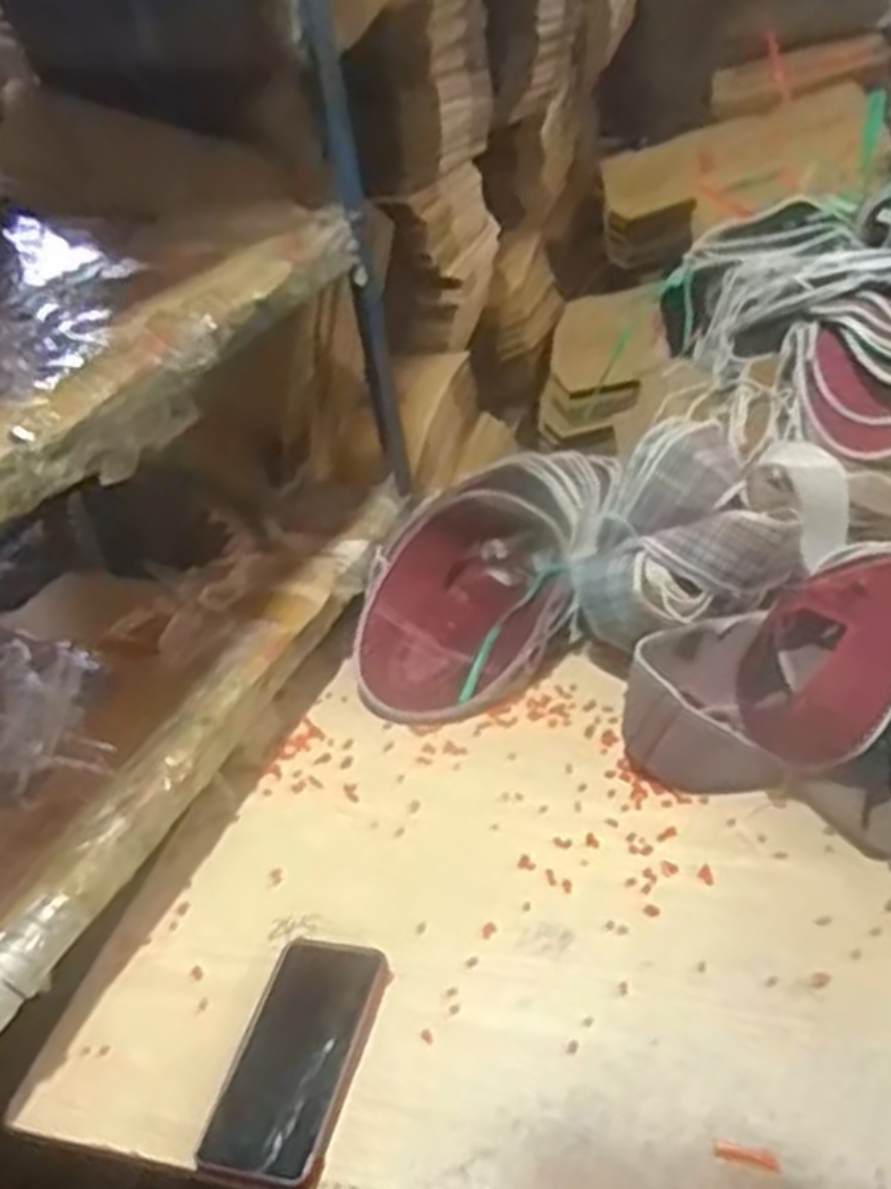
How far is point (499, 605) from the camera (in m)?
0.876
